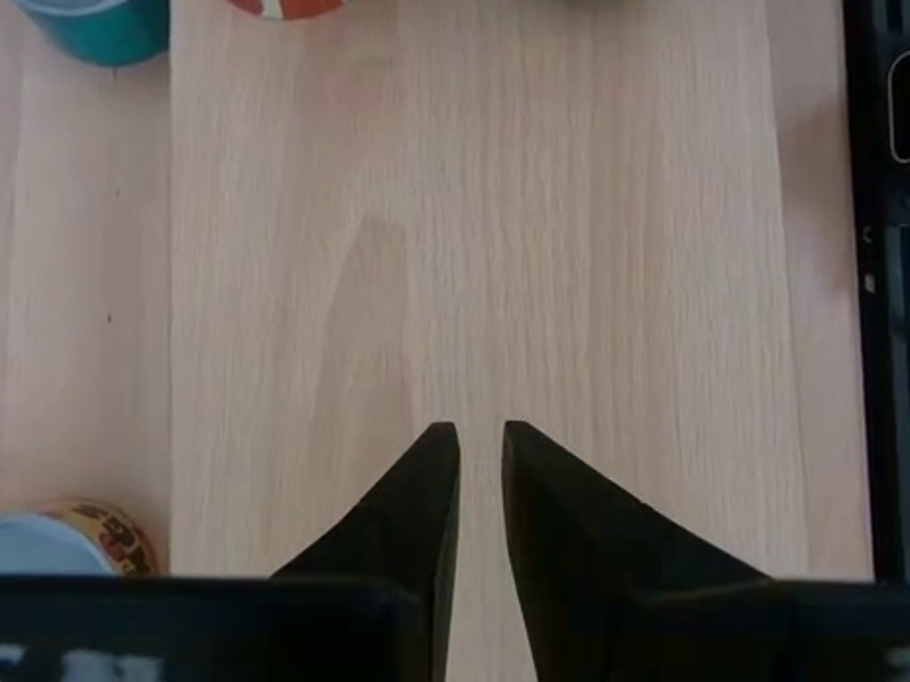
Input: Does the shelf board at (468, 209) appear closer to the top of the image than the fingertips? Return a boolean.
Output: true
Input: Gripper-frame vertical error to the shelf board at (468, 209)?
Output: up 0.024 meters
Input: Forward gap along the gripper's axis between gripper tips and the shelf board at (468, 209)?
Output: 0.104 meters
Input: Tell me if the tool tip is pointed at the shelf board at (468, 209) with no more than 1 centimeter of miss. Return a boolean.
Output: false
